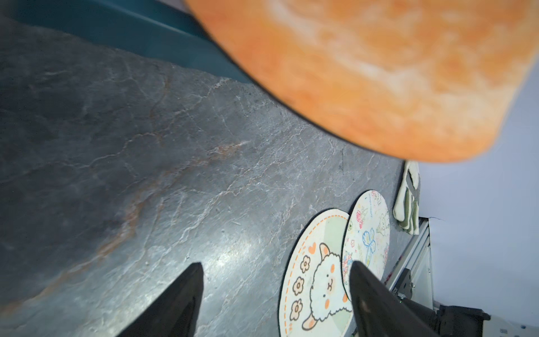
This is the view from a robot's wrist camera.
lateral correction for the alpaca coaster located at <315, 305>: Right.
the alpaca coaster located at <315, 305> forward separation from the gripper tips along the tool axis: 7.0 cm.
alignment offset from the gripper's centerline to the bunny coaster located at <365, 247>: Right: 15.5 cm, down: 16.0 cm.
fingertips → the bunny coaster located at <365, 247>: 27.1 cm.
